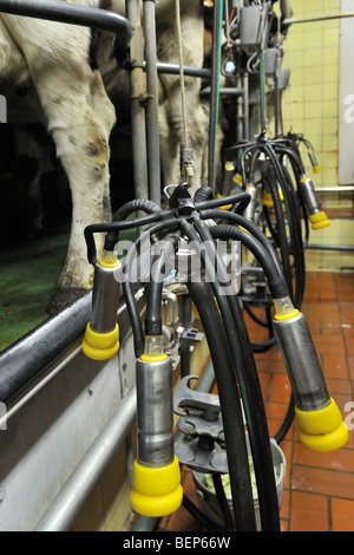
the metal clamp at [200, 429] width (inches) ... 2.7
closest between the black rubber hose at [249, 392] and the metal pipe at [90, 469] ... black rubber hose
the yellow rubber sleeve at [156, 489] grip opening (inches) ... 2.2
